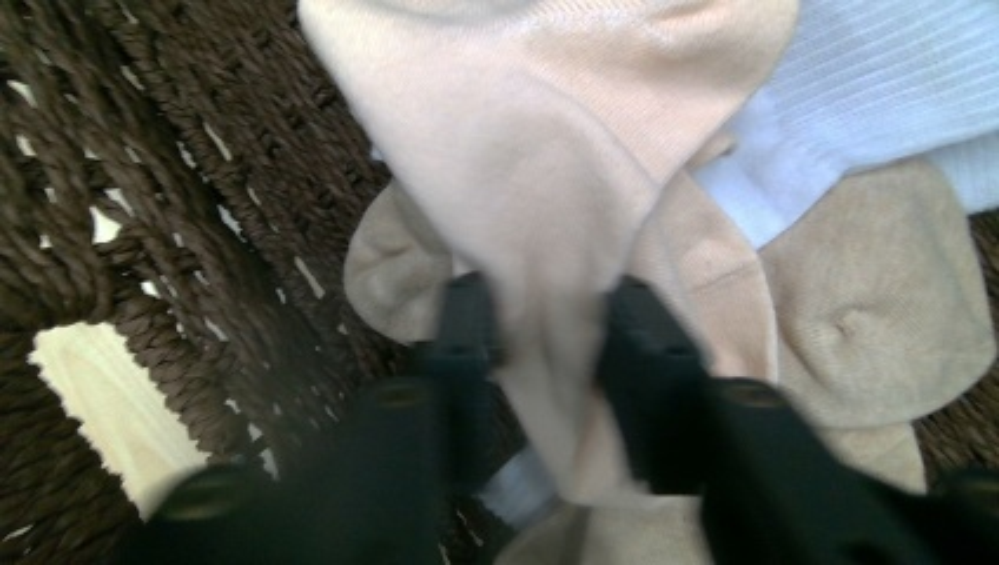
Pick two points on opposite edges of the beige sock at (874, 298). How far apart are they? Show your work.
Real size ≈ 5.9 cm
Edge pixels: (851, 178), (899, 420)
Size in the image = sqrt((899 - 851)^2 + (420 - 178)^2) = 247 px
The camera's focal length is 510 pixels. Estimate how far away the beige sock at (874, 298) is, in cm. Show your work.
Distance = focal length * real size / size in the image = 510 * 5.9 / 247 = 12.2 cm
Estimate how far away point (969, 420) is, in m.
0.15
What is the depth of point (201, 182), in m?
0.15
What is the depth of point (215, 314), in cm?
12.2
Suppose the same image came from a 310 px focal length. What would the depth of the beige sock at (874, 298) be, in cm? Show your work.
Distance = focal length * real size / size in the image = 310 * 5.9 / 247 = 7.4 cm
